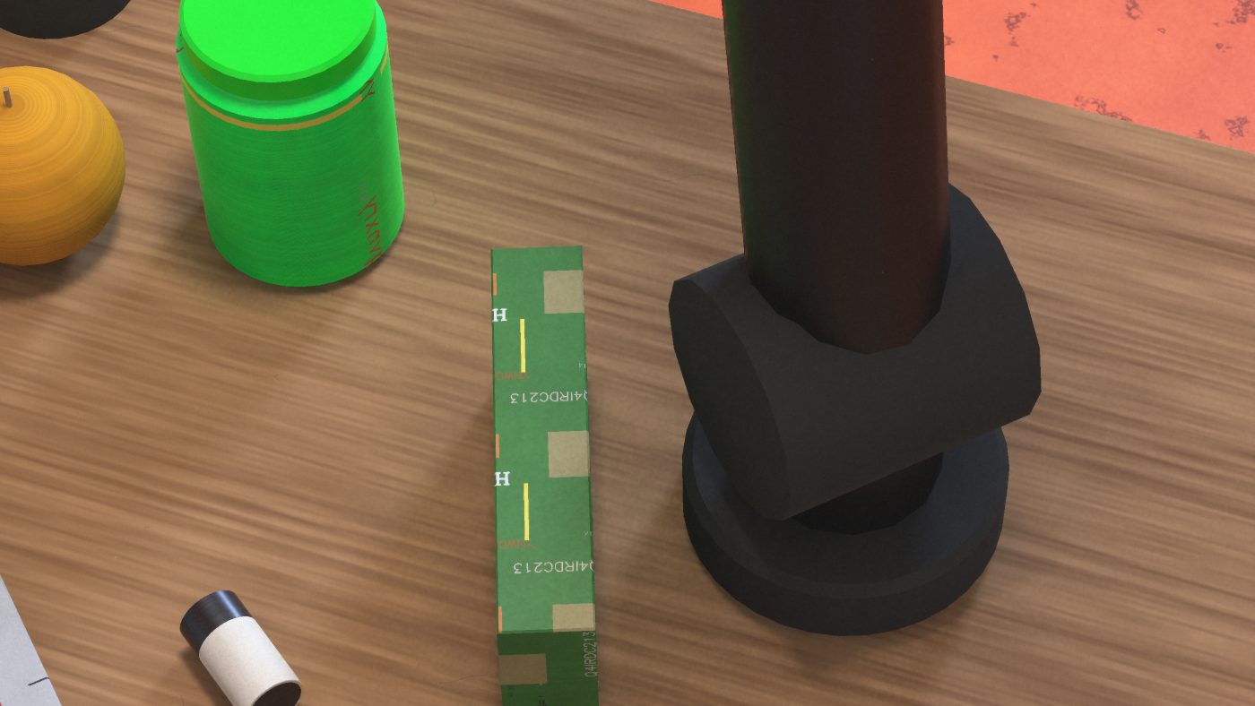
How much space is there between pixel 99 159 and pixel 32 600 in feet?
0.619

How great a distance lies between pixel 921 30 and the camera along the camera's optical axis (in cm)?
114.5

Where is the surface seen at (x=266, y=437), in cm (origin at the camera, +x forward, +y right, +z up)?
(139.1, -14.7, -3.5)

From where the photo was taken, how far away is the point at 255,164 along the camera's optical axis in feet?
4.485

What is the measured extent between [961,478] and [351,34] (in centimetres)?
29.6

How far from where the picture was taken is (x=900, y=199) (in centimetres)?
118.6

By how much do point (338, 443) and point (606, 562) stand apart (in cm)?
12.4

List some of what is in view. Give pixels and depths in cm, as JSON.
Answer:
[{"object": "box", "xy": [542, 479], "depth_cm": 126.8}]

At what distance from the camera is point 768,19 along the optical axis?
113.2 centimetres

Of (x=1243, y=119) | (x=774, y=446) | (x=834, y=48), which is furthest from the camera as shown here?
(x=1243, y=119)

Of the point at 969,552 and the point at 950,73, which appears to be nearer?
the point at 969,552

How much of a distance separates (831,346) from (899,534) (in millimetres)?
117

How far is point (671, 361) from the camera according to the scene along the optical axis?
4.629ft

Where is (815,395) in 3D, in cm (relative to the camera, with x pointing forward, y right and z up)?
(122.7, 6.8, -1.5)

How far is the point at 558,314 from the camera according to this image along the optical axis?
1314 mm

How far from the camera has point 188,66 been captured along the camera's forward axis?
1355 millimetres

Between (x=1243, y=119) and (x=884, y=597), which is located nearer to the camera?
(x=884, y=597)

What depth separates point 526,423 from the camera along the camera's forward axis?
50.53 inches
